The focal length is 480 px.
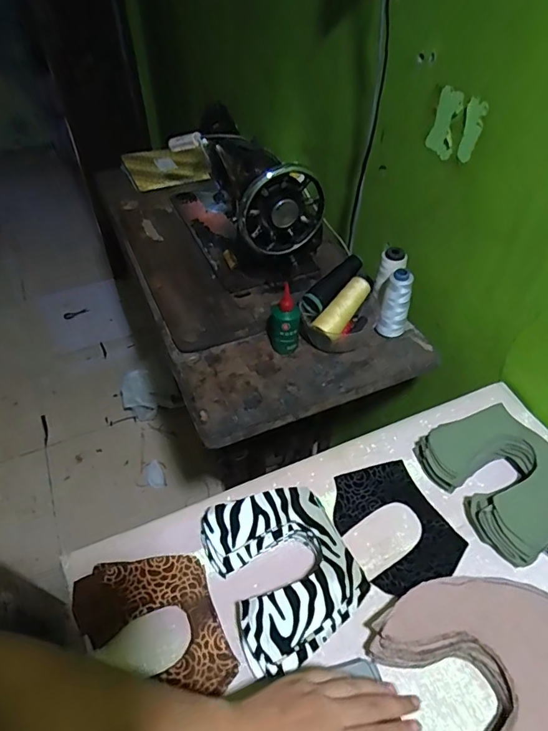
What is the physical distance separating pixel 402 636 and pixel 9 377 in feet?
5.404

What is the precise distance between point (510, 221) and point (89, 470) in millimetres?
1265

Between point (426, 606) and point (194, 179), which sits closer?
point (426, 606)

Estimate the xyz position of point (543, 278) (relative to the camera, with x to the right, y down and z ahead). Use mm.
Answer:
(327, -106, 582)

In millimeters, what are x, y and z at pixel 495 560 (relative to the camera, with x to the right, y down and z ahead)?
(241, 212, 520)

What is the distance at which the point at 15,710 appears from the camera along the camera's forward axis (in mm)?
302

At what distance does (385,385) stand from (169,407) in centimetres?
91.0

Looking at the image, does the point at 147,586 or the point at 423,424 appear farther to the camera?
the point at 423,424

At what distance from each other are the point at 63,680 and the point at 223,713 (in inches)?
4.54

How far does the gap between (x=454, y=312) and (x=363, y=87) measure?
0.415 m

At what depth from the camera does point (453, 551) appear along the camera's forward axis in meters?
0.530

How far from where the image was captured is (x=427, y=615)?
45.9cm

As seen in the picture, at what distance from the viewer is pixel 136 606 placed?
1.580 ft

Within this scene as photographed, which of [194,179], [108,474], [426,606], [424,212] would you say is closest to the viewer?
[426,606]

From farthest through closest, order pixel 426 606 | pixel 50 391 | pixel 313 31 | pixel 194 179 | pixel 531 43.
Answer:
pixel 50 391 → pixel 194 179 → pixel 313 31 → pixel 531 43 → pixel 426 606

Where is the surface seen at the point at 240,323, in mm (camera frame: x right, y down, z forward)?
(-53, -67, 769)

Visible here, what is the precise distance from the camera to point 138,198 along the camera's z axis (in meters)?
1.008

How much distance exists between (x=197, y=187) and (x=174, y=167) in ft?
0.426

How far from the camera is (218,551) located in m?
0.498

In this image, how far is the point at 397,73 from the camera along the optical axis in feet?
2.212

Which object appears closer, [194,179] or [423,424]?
[423,424]

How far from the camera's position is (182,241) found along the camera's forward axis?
90.9 centimetres

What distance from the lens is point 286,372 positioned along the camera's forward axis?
720 mm
